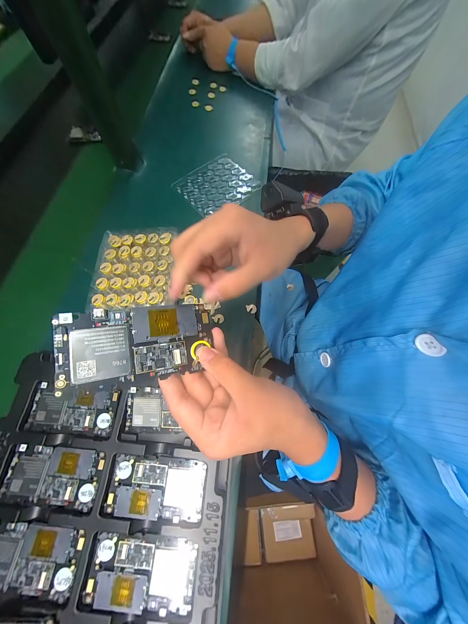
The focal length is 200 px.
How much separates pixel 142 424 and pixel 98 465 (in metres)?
0.076

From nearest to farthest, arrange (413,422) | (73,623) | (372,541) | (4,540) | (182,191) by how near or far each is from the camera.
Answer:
(413,422) < (372,541) < (73,623) < (4,540) < (182,191)

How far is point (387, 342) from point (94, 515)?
0.412 meters

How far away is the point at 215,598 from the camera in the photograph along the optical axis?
237 millimetres

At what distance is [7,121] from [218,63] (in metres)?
0.897

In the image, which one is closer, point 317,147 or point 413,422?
point 413,422

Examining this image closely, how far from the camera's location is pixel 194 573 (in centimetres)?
24.5

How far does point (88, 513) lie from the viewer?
26.7 centimetres

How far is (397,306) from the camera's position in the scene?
19.5 centimetres

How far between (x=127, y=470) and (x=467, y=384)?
1.258 feet

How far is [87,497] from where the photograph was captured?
0.273 m

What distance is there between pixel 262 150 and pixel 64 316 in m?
0.597

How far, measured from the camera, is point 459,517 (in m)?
0.150

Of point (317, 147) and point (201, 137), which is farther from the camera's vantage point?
point (317, 147)

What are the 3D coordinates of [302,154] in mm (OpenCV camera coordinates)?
(257, -589, 762)

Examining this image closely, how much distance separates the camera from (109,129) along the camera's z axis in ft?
1.410

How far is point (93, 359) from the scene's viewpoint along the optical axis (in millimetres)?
163

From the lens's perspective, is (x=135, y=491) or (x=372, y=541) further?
(x=135, y=491)

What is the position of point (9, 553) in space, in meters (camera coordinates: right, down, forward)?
(-0.279, 0.299, 0.254)

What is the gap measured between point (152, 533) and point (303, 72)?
103.0 centimetres

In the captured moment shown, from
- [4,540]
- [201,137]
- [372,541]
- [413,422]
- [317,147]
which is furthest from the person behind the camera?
[317,147]

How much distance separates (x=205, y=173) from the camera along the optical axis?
1.587 feet

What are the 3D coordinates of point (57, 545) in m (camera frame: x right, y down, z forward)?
(-0.220, 0.292, 0.255)
